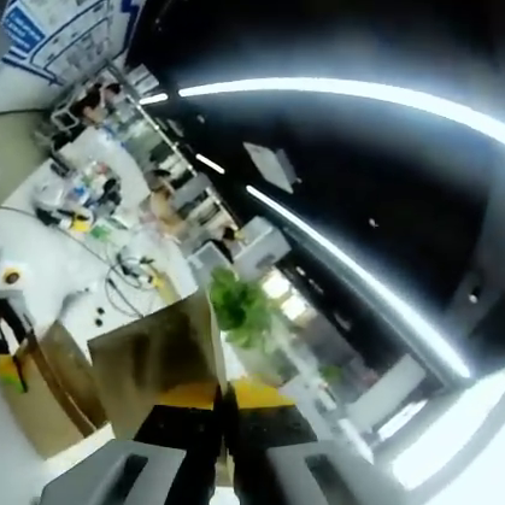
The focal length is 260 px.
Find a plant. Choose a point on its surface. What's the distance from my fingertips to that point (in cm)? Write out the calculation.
Where the fingertips would meet: at (242, 369), depth ≈ 12.8 cm
Plant: at (240, 301), depth ≈ 93.1 cm
Forward = object depth − fingertip depth = 93.1 − 12.8 = 80.3 cm
Right of the fingertips ≈ 6.0 cm
Down from the fingertips ≈ 7.8 cm
Distance = √(forward² + right² + down²) = √(80.3² + 6.0² + 7.8²) = 80.9 cm
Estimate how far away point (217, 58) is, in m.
2.853
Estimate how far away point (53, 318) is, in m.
0.423
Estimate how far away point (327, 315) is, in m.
5.433
